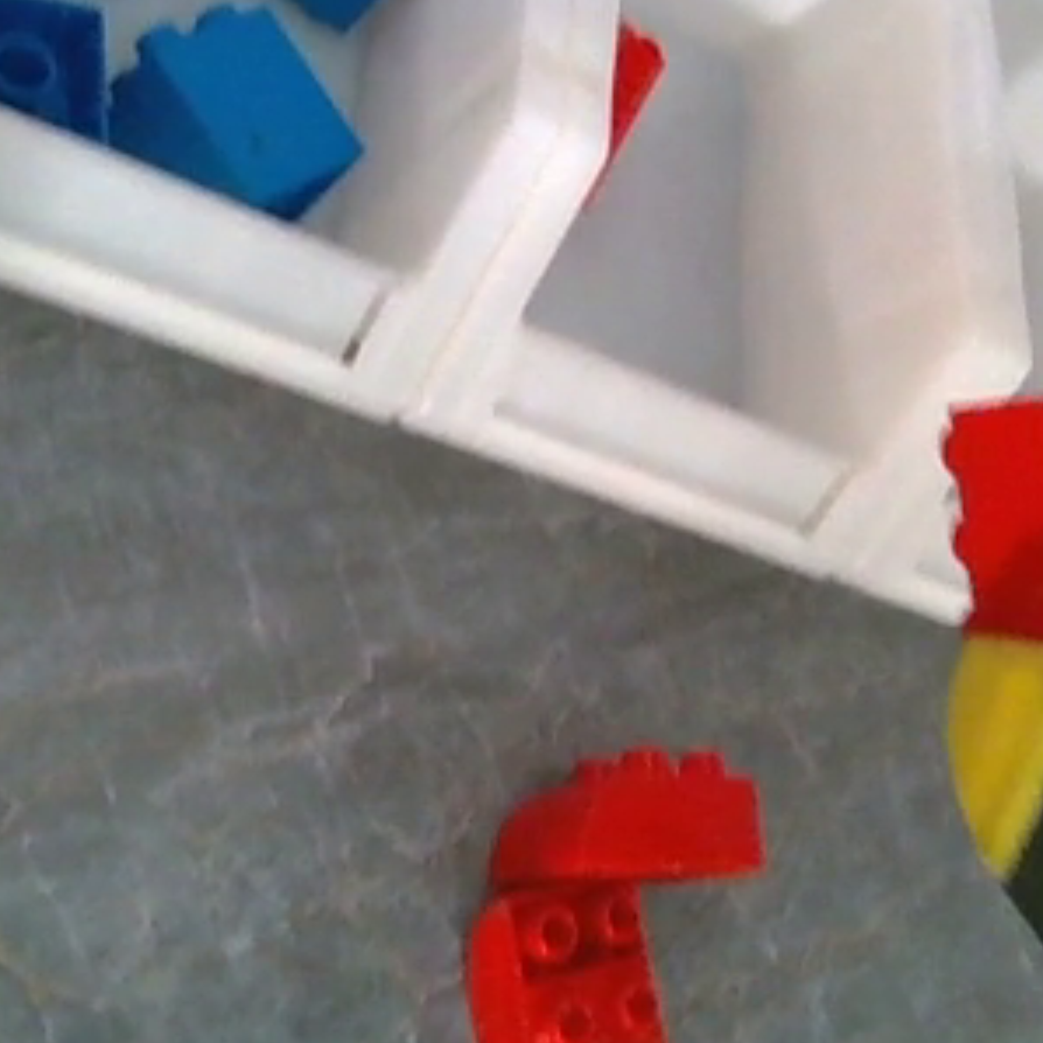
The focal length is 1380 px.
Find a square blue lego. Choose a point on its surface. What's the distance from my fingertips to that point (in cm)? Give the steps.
Where the fingertips would meet: pixel (500, 873), depth ≈ 9.4 cm
Square blue lego: pixel (215, 106), depth ≈ 27.2 cm
Ahead = object depth - fingertip depth = 27.2 - 9.4 = 17.8 cm
Right of the fingertips ≈ -5.4 cm
Down from the fingertips ≈ -8.6 cm
Total distance = √(ahead² + right² + down²) = √(17.8² + (-5.4)² + (-8.6)²) = 20.5 cm
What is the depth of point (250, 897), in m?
0.253
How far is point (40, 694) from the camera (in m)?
0.246
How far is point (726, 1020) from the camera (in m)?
0.299
